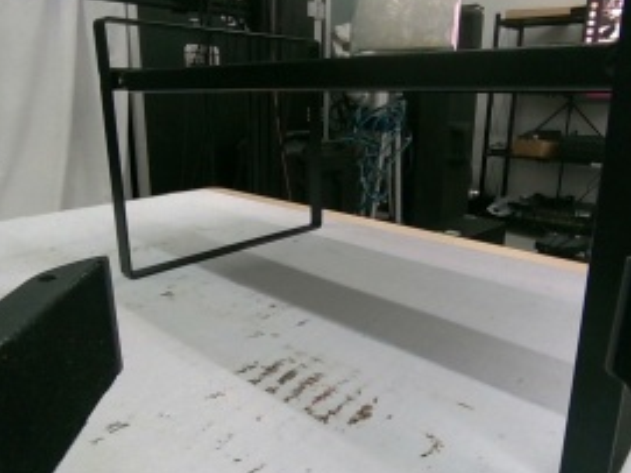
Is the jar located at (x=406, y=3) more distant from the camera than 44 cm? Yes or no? No
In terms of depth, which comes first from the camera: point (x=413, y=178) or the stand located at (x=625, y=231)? The stand located at (x=625, y=231)
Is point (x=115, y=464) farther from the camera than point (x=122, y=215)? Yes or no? No
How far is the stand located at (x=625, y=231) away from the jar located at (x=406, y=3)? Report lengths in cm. About 12.2 cm
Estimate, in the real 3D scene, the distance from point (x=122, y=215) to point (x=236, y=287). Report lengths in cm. About 9.8 cm
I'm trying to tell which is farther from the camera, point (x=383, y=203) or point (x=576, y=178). Point (x=576, y=178)
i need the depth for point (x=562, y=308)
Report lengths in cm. About 32.6 cm
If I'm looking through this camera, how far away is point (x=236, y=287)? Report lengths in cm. About 36.0 cm
